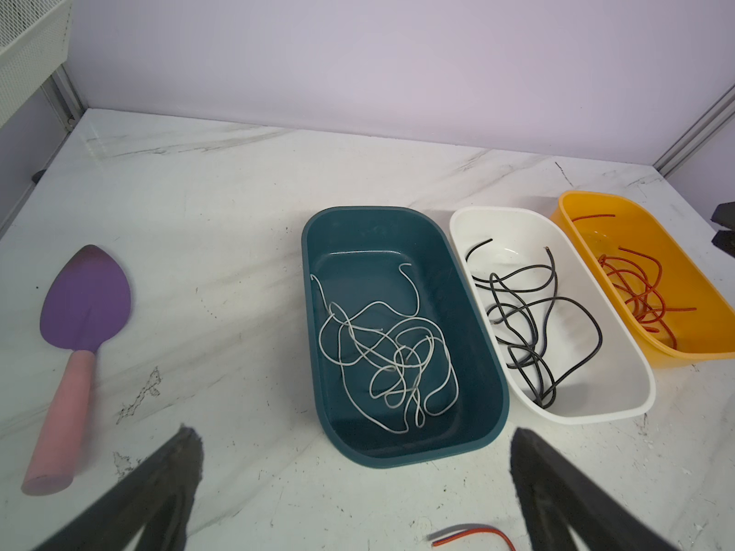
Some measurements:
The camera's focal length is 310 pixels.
distance from camera to the purple trowel @ (x=86, y=306) in inches?
Estimated at 11.4 in.

distance from camera to the spot at pixel (x=58, y=30) in inches?
Estimated at 9.9 in.

distance from camera to the spot at pixel (x=346, y=65) in inches?
Estimated at 19.5 in.

distance from camera to the spot at pixel (x=126, y=77) in inches?
Estimated at 18.2 in.

distance from camera to the spot at pixel (x=222, y=327) in inches?
Estimated at 12.3 in.

distance from camera to the spot at pixel (x=35, y=518) in inches?
Estimated at 8.3 in.

Compare the depth of the spot at pixel (x=627, y=425) and the spot at pixel (x=81, y=450). Which is farther?
Looks like the spot at pixel (x=627, y=425).

